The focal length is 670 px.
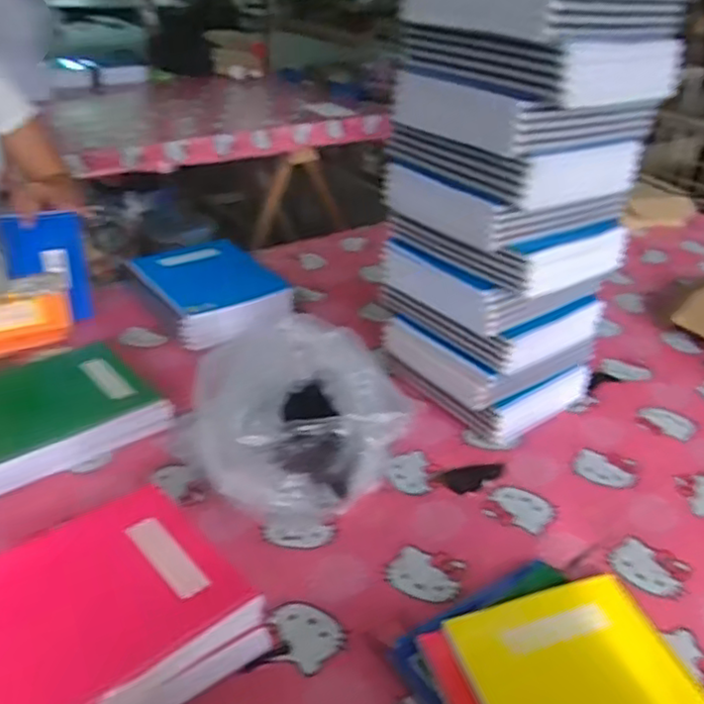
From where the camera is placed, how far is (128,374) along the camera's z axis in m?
0.993

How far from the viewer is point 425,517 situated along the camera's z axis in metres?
0.833

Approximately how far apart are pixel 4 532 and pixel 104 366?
27.8 centimetres

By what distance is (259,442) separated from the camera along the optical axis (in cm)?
71.6

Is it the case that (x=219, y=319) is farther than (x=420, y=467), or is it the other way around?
(x=219, y=319)

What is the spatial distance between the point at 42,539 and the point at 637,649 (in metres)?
0.598

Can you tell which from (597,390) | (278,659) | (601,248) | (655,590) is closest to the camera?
(278,659)

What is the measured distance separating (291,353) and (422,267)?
0.225 metres

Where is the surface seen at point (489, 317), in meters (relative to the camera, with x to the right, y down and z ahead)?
(0.177, -0.044, 0.858)

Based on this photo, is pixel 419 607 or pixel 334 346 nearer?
pixel 419 607

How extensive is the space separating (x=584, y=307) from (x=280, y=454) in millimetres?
481

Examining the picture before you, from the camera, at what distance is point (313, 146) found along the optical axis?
108.58 inches

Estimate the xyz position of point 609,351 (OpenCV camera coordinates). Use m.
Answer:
(0.552, -0.002, 1.427)

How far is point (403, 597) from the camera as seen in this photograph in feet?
2.369

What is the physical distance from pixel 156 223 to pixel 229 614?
208.1 centimetres

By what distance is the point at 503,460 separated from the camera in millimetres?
940

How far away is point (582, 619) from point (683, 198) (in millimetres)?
1558

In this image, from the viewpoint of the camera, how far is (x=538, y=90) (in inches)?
27.30

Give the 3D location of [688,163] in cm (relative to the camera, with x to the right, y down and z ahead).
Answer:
(98.9, -55.3, 194.6)

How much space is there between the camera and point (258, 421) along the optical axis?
0.792 metres

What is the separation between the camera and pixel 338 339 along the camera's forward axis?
0.946 metres

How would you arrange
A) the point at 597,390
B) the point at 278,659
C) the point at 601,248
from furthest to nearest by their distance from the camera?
the point at 597,390
the point at 601,248
the point at 278,659

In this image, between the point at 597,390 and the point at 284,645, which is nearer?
the point at 284,645
